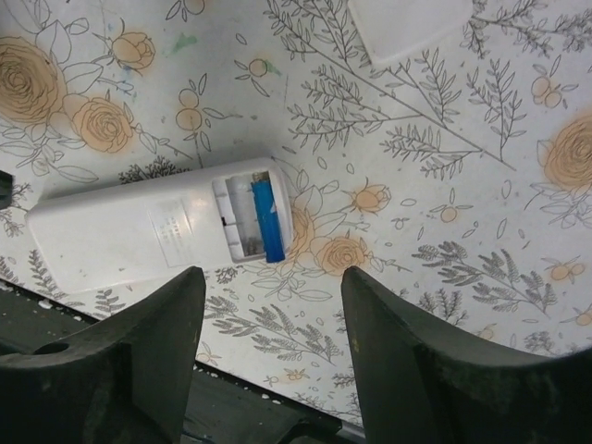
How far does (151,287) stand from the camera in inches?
9.29

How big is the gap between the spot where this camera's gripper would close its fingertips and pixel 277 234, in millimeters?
50

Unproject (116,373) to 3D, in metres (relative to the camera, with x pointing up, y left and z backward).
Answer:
(-0.027, 0.032, -0.068)

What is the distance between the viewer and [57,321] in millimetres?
239

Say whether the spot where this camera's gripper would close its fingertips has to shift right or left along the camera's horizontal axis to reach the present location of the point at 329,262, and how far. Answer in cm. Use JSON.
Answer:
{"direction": "right", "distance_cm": 2.9}

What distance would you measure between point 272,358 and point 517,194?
18.0 centimetres

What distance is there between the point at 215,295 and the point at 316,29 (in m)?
0.157

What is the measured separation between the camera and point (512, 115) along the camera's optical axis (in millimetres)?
211

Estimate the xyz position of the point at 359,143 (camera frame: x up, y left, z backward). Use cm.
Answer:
(4.0, -3.3, -21.0)

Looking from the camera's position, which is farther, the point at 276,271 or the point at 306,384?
the point at 306,384

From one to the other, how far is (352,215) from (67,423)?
7.36 inches

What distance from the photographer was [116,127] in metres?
0.194

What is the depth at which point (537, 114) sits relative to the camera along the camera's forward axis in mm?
212

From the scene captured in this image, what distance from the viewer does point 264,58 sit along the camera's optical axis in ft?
0.616

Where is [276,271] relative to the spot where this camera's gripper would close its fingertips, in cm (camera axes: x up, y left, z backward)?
(-1.0, 0.3, -9.0)

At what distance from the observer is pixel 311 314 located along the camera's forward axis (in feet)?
0.834

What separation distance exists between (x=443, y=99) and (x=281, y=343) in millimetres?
174

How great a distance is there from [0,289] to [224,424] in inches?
6.92

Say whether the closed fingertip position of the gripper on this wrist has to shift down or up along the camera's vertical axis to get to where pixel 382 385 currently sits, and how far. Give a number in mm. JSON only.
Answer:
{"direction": "down", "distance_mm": 19}

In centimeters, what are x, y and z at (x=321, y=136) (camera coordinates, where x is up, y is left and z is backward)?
(4.4, -1.3, -20.6)

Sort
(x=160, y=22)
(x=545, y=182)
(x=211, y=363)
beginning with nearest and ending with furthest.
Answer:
(x=160, y=22) < (x=545, y=182) < (x=211, y=363)

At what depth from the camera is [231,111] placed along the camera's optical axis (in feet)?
0.645

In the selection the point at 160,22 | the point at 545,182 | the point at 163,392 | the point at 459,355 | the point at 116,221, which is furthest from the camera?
the point at 545,182

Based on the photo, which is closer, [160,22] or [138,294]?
[160,22]

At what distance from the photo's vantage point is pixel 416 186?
0.731 feet

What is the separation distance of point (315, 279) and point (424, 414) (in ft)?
0.572

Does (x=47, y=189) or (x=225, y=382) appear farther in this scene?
(x=225, y=382)
